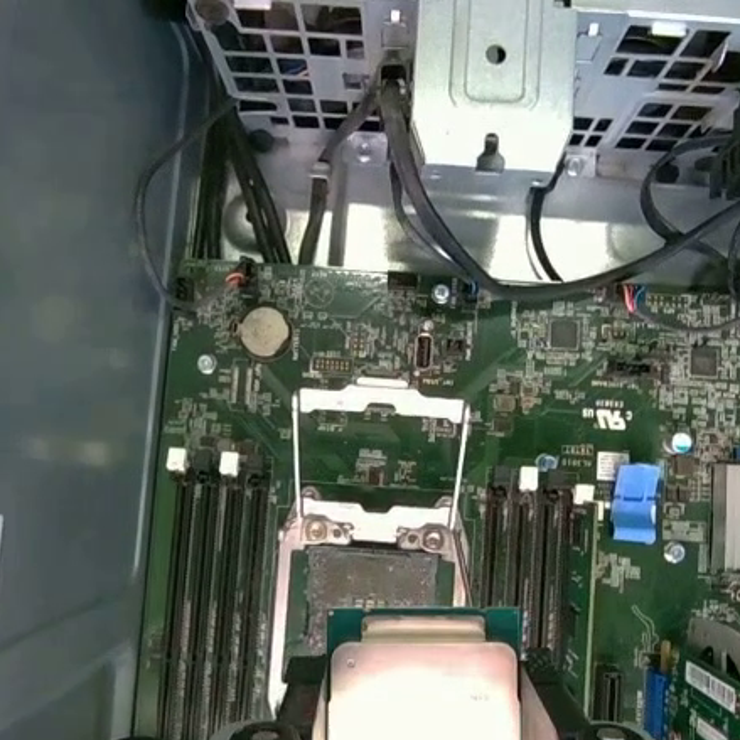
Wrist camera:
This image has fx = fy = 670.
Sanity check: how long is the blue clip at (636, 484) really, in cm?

About 3.0 cm.

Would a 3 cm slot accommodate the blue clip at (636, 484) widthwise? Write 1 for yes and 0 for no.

1

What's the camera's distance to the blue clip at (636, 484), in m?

That's 0.265 m.

